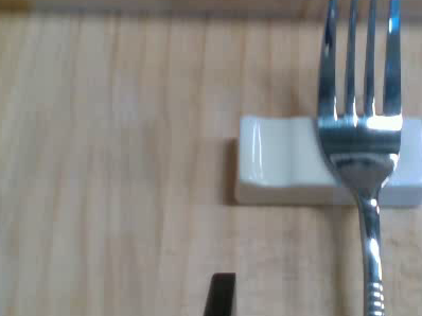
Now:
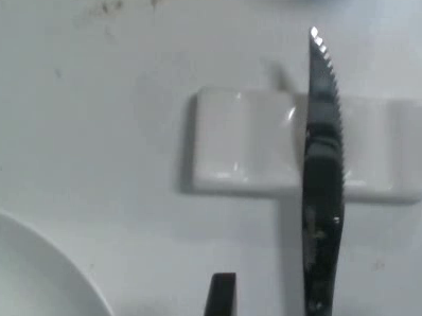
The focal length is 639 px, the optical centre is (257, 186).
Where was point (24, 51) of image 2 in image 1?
out of view
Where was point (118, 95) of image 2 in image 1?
out of view
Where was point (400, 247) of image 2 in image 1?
out of view
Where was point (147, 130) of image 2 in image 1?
out of view
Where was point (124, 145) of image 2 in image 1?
out of view
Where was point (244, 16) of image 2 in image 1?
out of view
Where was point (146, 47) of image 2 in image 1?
out of view
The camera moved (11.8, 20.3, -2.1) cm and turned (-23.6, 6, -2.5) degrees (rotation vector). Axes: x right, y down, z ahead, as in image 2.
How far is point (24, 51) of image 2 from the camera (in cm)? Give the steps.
Same point in image 1: out of view, so can't triangulate
Estimated depth ≈ 26.6 cm
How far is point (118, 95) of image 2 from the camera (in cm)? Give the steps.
Same point in image 1: out of view, so can't triangulate
Estimated depth ≈ 26.8 cm
